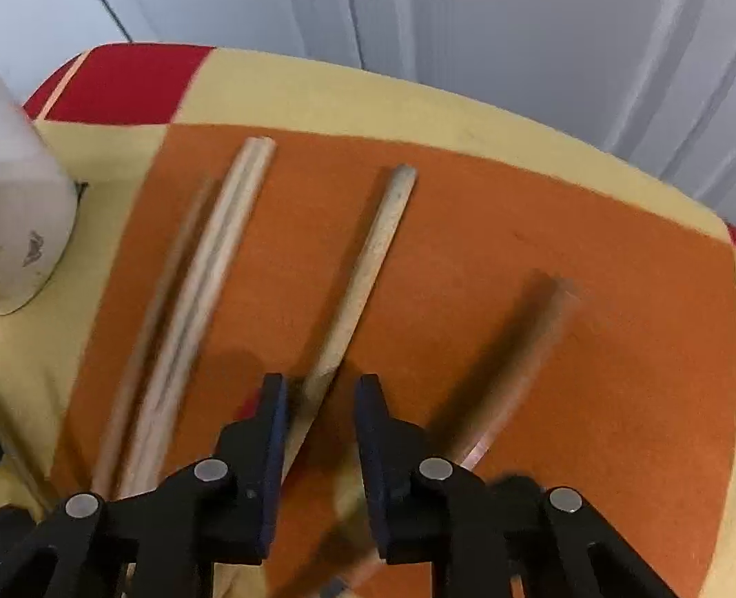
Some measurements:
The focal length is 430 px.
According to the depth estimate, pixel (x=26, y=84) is 0.430 m from the camera.
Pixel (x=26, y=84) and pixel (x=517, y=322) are 0.722 m apart.
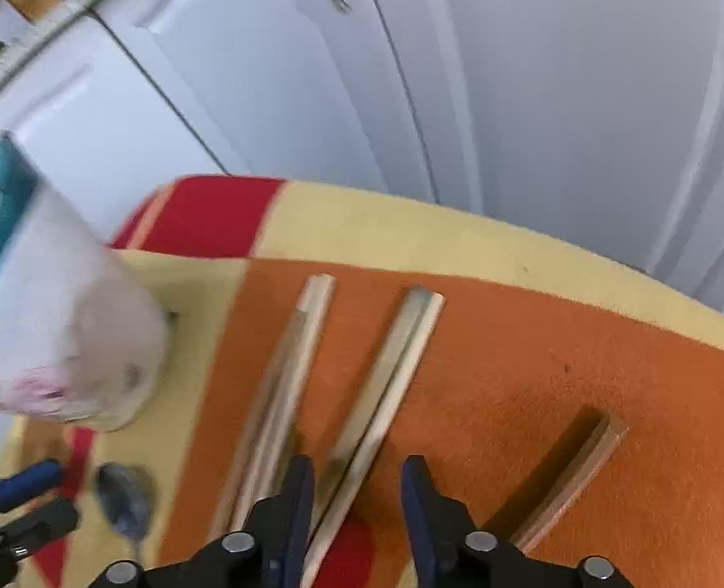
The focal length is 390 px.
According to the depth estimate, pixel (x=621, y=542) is 0.091 m from the camera.
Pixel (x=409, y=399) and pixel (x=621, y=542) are 0.098 m apart.
